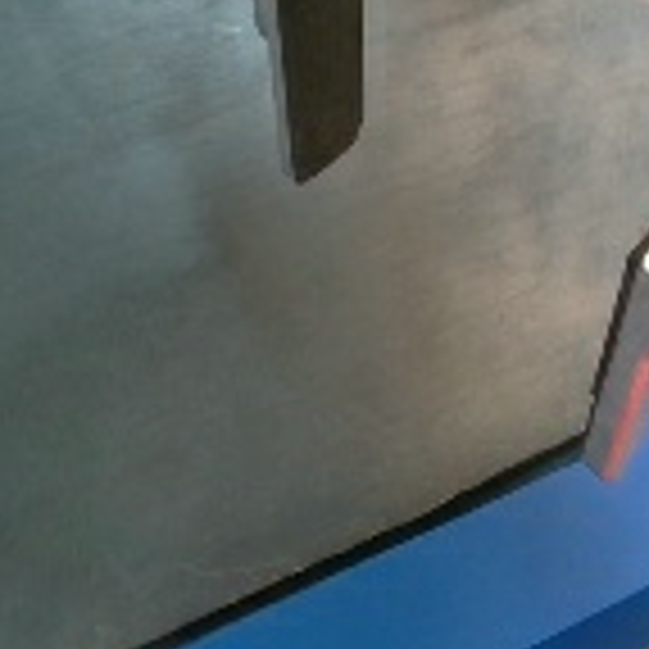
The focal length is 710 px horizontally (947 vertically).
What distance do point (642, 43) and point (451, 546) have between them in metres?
0.159

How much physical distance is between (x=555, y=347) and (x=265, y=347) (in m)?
0.104

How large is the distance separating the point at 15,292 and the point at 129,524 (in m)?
0.066

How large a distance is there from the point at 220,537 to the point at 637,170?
0.591 ft

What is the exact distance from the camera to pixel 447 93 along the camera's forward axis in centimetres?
25.2

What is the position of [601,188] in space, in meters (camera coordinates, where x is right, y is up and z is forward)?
(0.102, 0.038, 0.255)

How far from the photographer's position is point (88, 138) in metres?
0.243

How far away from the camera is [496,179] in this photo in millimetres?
252

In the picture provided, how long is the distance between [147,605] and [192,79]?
131 millimetres

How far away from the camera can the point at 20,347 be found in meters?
0.239

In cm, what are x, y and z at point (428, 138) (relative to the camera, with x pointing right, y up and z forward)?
(3.7, 4.8, 25.1)

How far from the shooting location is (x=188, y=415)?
9.52 inches

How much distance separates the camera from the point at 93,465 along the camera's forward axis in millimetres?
239

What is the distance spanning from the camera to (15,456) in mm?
238

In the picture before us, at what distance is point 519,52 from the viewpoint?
0.254 meters

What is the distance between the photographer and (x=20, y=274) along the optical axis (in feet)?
0.788

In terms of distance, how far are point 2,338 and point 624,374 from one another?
0.638 ft

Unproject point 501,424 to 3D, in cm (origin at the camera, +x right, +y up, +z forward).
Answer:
(6.4, -2.7, 25.0)
